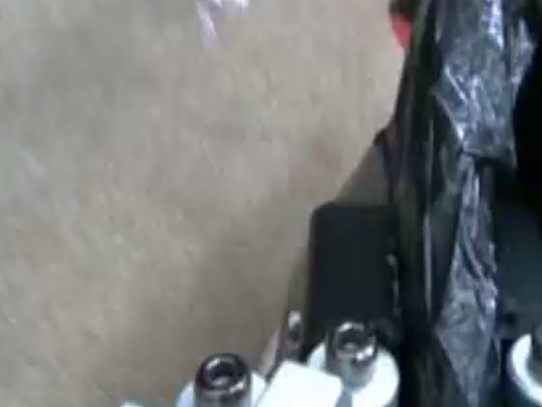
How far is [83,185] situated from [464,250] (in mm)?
292

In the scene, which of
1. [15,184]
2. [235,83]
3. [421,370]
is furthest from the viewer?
[235,83]

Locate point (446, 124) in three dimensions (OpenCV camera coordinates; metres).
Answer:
(0.027, -0.009, 0.098)

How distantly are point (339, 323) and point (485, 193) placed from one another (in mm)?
27

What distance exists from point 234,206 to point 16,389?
0.441 ft

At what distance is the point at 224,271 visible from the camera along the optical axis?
14.55 inches

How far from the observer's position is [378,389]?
3.52 inches

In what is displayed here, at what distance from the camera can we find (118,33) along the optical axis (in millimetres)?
394

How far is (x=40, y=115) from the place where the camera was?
0.360 meters

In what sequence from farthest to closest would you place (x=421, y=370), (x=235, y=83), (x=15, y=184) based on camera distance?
(x=235, y=83) → (x=15, y=184) → (x=421, y=370)

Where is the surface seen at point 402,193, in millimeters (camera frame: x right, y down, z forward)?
(22, -1, 105)

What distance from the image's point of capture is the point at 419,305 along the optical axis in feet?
0.306

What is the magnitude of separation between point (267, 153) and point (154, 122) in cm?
7.0

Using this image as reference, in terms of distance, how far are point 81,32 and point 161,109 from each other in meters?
0.055

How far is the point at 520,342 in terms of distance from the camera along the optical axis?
3.50 inches

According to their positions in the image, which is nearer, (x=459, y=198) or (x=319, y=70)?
(x=459, y=198)

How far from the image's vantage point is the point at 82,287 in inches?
13.32

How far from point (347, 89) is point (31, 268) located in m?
0.221

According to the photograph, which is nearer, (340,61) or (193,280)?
(193,280)

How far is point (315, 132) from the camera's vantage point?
42.5 centimetres

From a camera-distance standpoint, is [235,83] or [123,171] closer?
[123,171]

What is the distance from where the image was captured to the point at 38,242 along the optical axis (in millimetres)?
337

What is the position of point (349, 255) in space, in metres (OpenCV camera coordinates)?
(0.013, 0.006, 0.106)
